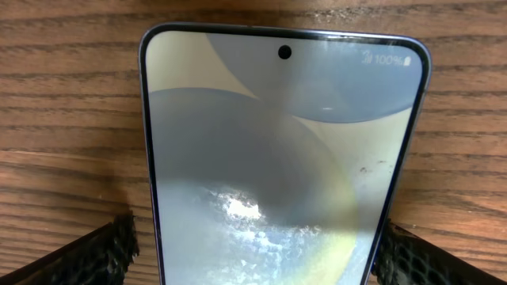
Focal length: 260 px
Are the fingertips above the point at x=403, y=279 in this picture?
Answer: yes
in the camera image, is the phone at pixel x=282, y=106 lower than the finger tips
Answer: no
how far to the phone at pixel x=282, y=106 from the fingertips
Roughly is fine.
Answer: 5 centimetres
